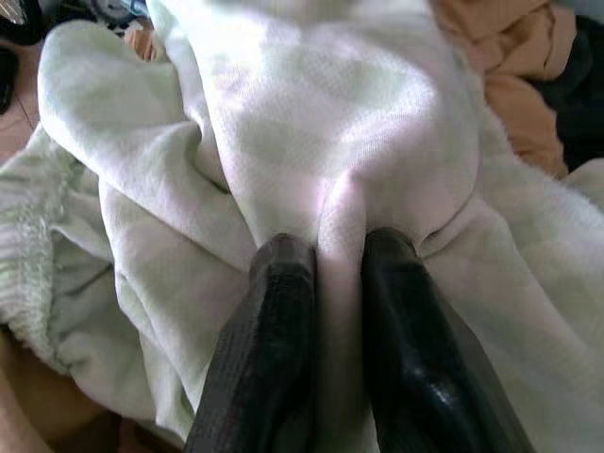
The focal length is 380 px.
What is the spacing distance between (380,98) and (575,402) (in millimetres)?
85

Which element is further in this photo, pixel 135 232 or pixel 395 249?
pixel 135 232

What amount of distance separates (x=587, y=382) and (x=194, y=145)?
11.5 cm

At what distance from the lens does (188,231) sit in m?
0.100

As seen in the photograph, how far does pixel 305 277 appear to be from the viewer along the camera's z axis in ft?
0.225

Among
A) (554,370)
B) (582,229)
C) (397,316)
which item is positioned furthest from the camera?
(582,229)

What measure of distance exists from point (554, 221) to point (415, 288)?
7.7 centimetres

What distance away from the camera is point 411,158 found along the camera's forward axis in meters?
0.094

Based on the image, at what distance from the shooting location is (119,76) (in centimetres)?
12.5

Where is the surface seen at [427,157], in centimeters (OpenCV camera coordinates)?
(3.1, -1.7, 9.6)

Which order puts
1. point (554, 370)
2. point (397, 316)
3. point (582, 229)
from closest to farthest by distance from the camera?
1. point (397, 316)
2. point (554, 370)
3. point (582, 229)

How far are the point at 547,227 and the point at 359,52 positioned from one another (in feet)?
0.255

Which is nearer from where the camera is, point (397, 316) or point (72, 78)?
point (397, 316)

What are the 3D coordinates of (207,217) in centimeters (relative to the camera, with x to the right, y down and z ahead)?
(-2.7, -0.1, 10.1)

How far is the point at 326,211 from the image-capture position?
0.277 feet

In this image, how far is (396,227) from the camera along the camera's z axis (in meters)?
0.093

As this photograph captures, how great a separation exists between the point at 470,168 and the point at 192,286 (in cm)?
8.0

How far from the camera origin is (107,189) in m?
0.109

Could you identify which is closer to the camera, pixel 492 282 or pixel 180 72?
pixel 492 282

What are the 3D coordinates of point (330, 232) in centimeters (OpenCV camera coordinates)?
(0.5, 0.2, 8.0)

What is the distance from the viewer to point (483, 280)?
0.322ft

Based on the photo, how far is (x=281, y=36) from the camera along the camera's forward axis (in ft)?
0.360
